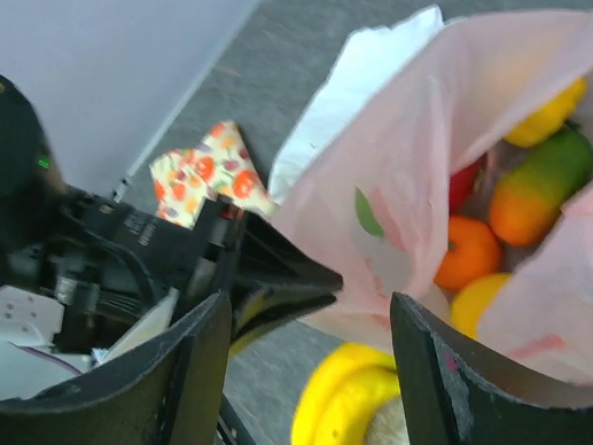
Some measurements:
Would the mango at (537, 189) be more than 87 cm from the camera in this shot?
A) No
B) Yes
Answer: A) No
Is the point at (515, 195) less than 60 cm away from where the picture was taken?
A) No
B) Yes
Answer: B) Yes
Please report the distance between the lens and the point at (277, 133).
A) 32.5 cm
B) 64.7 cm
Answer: B) 64.7 cm
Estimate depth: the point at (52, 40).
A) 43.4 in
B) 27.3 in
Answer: B) 27.3 in
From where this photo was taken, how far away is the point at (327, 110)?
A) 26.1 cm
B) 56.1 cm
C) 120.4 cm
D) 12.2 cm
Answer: B) 56.1 cm
